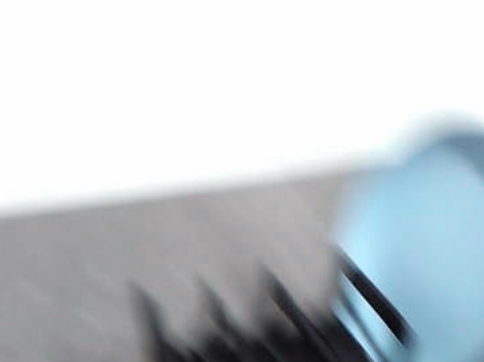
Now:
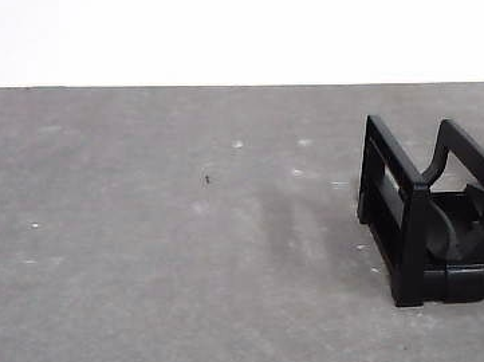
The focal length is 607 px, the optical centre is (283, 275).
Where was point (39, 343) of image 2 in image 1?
out of view
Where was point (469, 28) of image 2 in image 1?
[258, 143]
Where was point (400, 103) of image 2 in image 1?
[206, 219]
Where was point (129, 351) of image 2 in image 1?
out of view
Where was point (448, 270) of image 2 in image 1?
out of view
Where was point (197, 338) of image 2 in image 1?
out of view
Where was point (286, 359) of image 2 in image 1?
out of view
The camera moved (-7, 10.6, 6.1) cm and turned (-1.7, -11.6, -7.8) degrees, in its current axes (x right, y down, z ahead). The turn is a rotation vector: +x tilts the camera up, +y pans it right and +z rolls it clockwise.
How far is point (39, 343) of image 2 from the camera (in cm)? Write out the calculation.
In image 1: out of view, so can't triangulate
Depth ≈ 32.3 cm
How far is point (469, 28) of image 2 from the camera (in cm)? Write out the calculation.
In image 1: (258, 143)
Lens distortion: small
Corrected for the turn = (258, 143) rotated by (1.7, 11.6, 7.8) degrees = (402, 128)
Shift in y = 128 - 28 = 100 px
Pixels from centre = 128 - 275 = -147 px
Depth = (focal length * move down - pixels from centre * move ahead) / shift = (607 * 10.6 - (-147) * 6.1) / 100 = (6434.2 - (-896.7)) / 100 = 7330.9 / 100 = 73.3 cm
